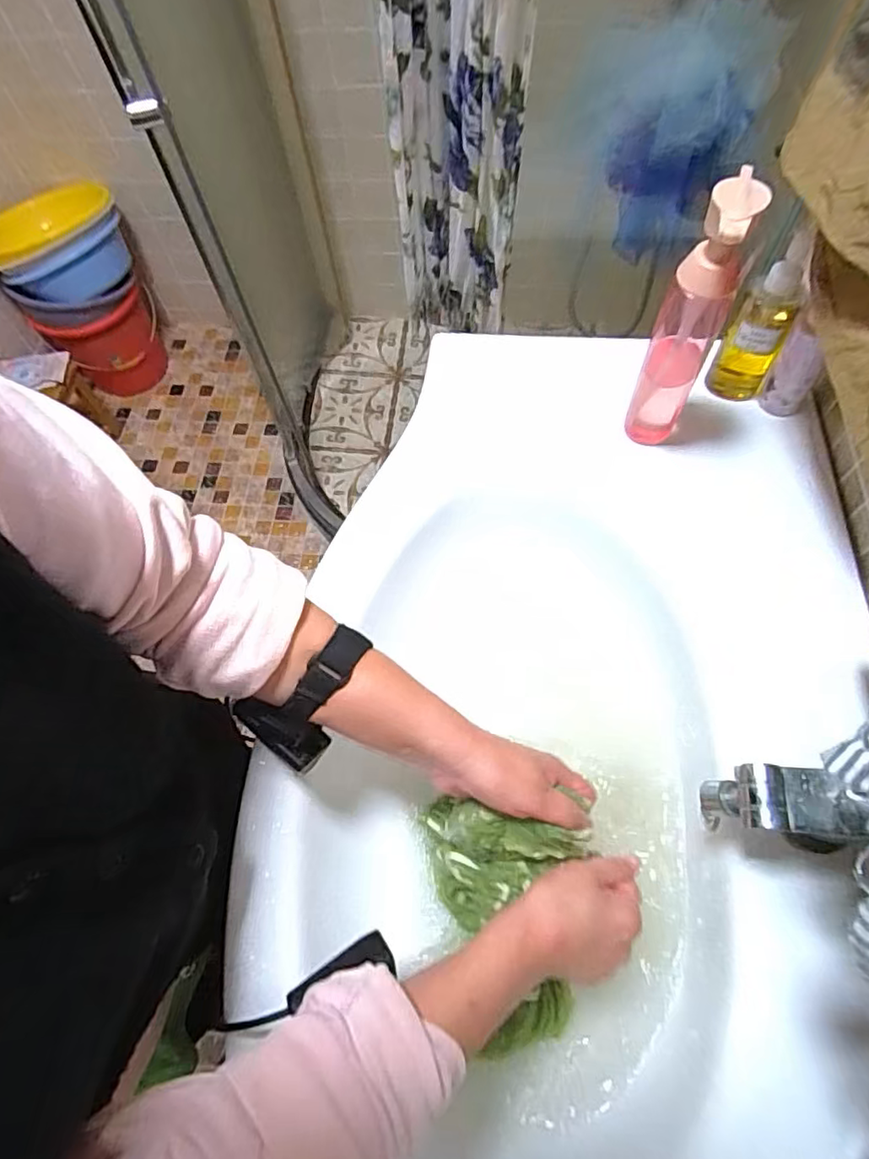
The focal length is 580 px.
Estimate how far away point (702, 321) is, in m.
0.466
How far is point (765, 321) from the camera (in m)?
0.530
